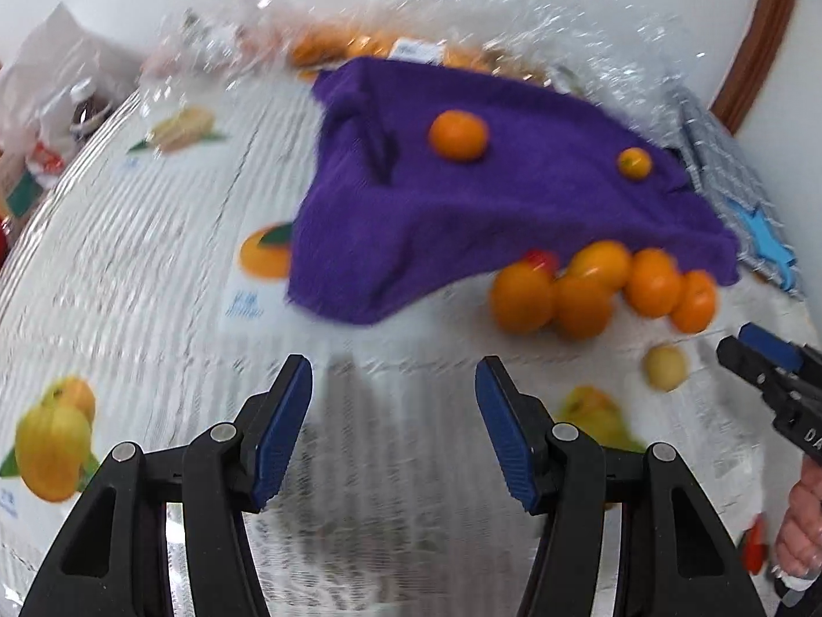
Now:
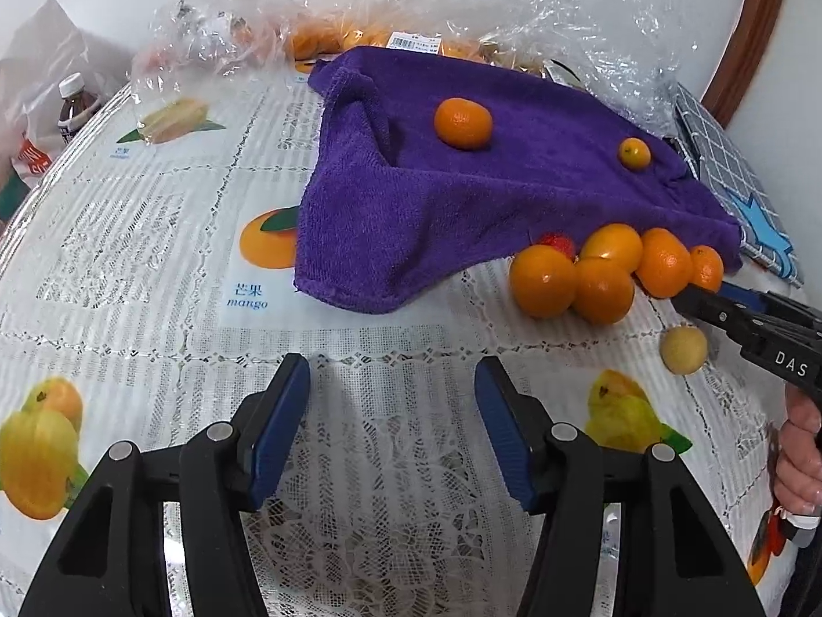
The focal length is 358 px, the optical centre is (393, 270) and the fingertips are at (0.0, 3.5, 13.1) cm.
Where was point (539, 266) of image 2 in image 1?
[520, 283]
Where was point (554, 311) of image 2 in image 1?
[533, 327]
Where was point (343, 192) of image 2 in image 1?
[334, 211]
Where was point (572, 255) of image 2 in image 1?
[555, 272]
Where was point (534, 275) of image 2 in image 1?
[514, 293]
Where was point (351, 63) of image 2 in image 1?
[349, 78]
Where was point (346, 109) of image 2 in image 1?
[341, 128]
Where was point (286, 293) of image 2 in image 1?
[280, 304]
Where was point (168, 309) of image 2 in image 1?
[174, 315]
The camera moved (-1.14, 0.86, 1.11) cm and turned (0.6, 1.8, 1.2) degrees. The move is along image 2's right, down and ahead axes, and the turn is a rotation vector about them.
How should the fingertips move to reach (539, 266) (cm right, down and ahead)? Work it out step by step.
In image 1: (520, 283)
Lens distortion: too large to triangulate
Depth by eye: about 14.2 cm
Right of the camera: about 6.2 cm
Down from the camera: about -0.2 cm
From the fingertips = (right, down, depth) - fingertips = (6.2, -0.2, 14.2) - (0.0, 3.5, 13.1) = (6.2, -3.7, 1.1) cm
Is that point where the fingertips would close? no
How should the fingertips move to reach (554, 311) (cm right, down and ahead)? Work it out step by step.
In image 1: (533, 327)
Lens distortion: too large to triangulate
Depth by eye: about 14.4 cm
Right of the camera: about 7.0 cm
Down from the camera: about 1.8 cm
From the fingertips = (right, down, depth) - fingertips = (7.0, 1.8, 14.4) - (0.0, 3.5, 13.1) = (7.0, -1.7, 1.3) cm
Is that point where the fingertips would close? no
